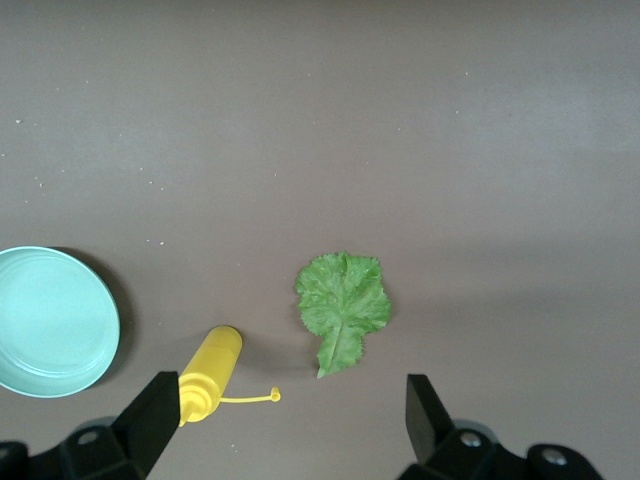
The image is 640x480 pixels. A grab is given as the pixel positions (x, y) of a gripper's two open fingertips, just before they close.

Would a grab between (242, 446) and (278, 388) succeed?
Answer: No

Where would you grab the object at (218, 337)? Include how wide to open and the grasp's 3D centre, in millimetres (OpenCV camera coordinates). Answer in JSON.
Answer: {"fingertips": [[175, 398], [234, 367]], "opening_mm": 71, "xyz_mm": [-119, 142, 388]}

